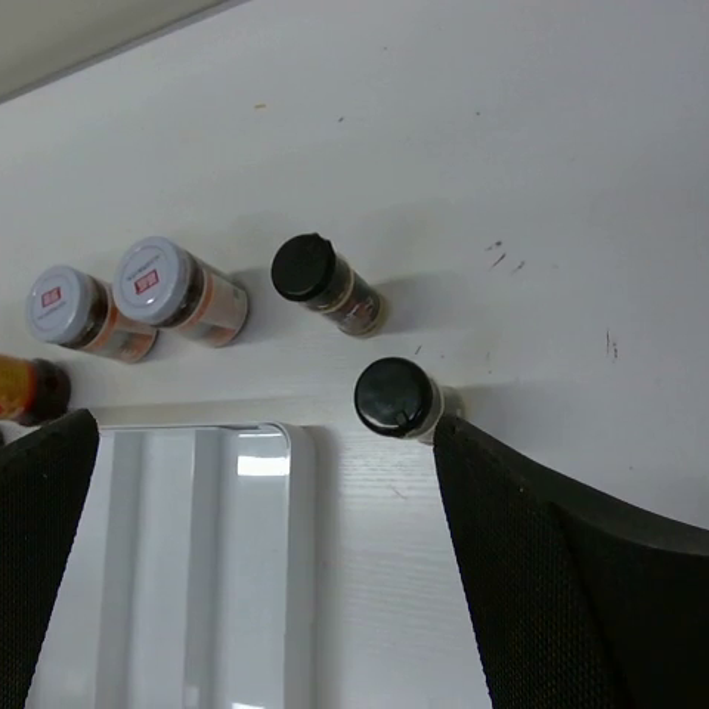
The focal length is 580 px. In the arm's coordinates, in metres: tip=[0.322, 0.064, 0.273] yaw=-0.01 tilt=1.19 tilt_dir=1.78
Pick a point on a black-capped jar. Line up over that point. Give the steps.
Black-capped jar: pixel (310, 273)
Where the gripper would land: (471, 475)
Offset right in the picture ≈ -0.059 m
Offset up in the picture ≈ 0.108 m
Picture right, in the arm's axes = (cos(yaw), sin(yaw)) = (cos(-0.01), sin(-0.01)) = (1.000, -0.010)
Picture up, in the arm's axes = (-sin(yaw), cos(yaw)) = (0.010, 1.000)
Move = offset right · picture right + offset up · picture up = -0.059 · (1.000, -0.010) + 0.108 · (0.010, 1.000) = (-0.058, 0.109) m
New position = tip + move = (0.322, 0.064) + (-0.058, 0.109) = (0.264, 0.173) m
Length of the move = √((-0.058)² + 0.109²) = 0.123 m
Lined up before the move (within 0.02 m)? 0.123 ≥ 0.02, so no
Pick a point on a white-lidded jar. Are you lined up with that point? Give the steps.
White-lidded jar: pixel (74, 313)
Where the gripper would land: (471, 475)
Offset right in the picture ≈ -0.257 m
Offset up in the picture ≈ 0.118 m
Picture right, in the arm's axes = (cos(yaw), sin(yaw)) = (cos(-0.01), sin(-0.01)) = (1.000, -0.010)
Picture up, in the arm's axes = (-sin(yaw), cos(yaw)) = (0.010, 1.000)
Move = offset right · picture right + offset up · picture up = -0.257 · (1.000, -0.010) + 0.118 · (0.010, 1.000) = (-0.256, 0.121) m
New position = tip + move = (0.322, 0.064) + (-0.256, 0.121) = (0.066, 0.185) m
Length of the move = √((-0.256)² + 0.121²) = 0.283 m
Lined up (within 0.02 m)? 0.283 ≥ 0.02, so no
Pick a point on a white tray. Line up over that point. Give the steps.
White tray: pixel (182, 609)
Where the gripper would land: (471, 475)
Offset right in the picture ≈ -0.220 m
Offset up in the picture ≈ -0.095 m
Picture right, in the arm's axes = (cos(yaw), sin(yaw)) = (cos(-0.01), sin(-0.01)) = (1.000, -0.010)
Picture up, in the arm's axes = (-sin(yaw), cos(yaw)) = (0.010, 1.000)
Move = offset right · picture right + offset up · picture up = -0.220 · (1.000, -0.010) + (-0.095) · (0.010, 1.000) = (-0.221, -0.093) m
New position = tip + move = (0.322, 0.064) + (-0.221, -0.093) = (0.101, -0.029) m
Length of the move = √((-0.221)² + (-0.093)²) = 0.240 m
Lined up before the move (within 0.02 m)? 0.240 ≥ 0.02, so no
